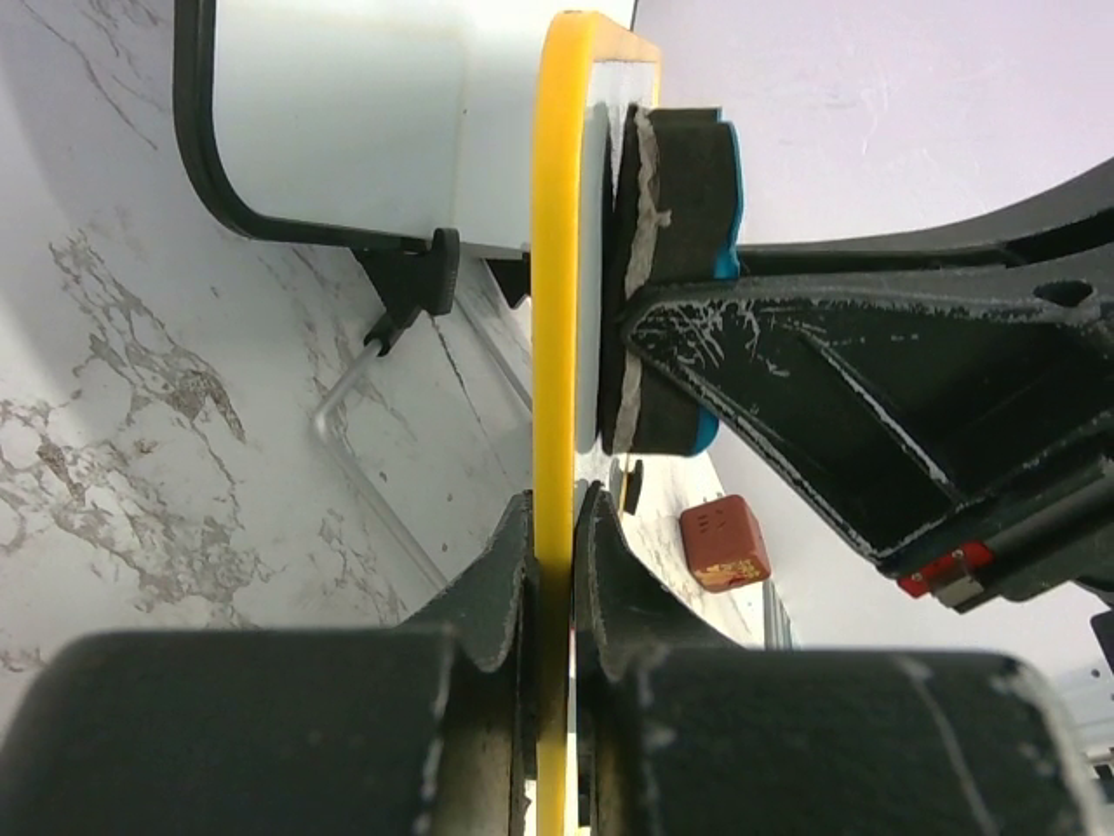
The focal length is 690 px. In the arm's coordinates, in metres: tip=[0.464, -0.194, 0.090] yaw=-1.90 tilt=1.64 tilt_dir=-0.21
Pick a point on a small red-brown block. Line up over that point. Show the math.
Small red-brown block: pixel (724, 549)
Going straight down, the gripper lands at: (289, 615)
Gap right in the picture ≈ 0.349 m
Gap up in the picture ≈ 0.237 m
Picture right, in the arm's axes = (cos(yaw), sin(yaw)) = (cos(-1.90), sin(-1.90)) = (-0.323, -0.946)
Picture up, in the arm's axes = (-sin(yaw), cos(yaw)) = (0.946, -0.323)
Move = gap right × picture right + gap up × picture up = 0.349 × (-0.323, -0.946) + 0.237 × (0.946, -0.323) = (0.111, -0.407) m
New position = tip + move = (0.464, -0.194) + (0.111, -0.407) = (0.575, -0.601) m
Distance to move = √(0.111² + (-0.407)²) = 0.422 m
Lined up to begin with (within 0.02 m)? 0.422 ≥ 0.02, so no
